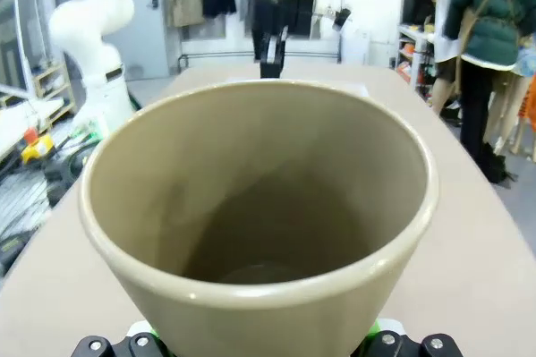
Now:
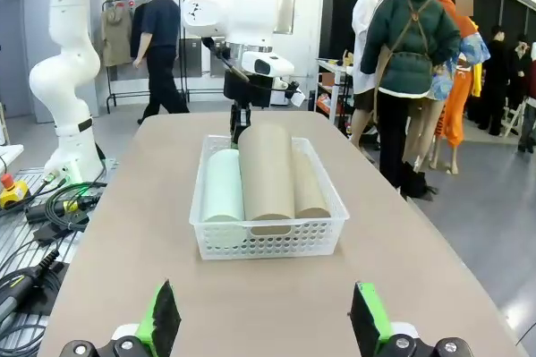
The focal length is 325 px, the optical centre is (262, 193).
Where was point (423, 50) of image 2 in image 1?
[510, 17]
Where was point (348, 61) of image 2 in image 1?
[430, 28]
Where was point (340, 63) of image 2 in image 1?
[421, 30]
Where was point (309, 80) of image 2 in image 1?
[389, 47]
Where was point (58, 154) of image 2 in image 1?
[86, 107]
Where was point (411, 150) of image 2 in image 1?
[492, 130]
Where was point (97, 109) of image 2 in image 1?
[167, 69]
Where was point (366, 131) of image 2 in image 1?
[447, 104]
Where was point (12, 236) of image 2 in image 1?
[28, 194]
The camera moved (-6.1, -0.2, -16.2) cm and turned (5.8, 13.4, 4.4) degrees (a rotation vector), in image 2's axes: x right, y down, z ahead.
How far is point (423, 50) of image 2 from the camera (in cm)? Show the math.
In image 1: (510, 17)
Lens distortion: too large to triangulate
Estimated depth ≈ 161.8 cm
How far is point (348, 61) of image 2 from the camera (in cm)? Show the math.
In image 1: (430, 28)
Lens distortion: too large to triangulate
Estimated depth ≈ 292.2 cm
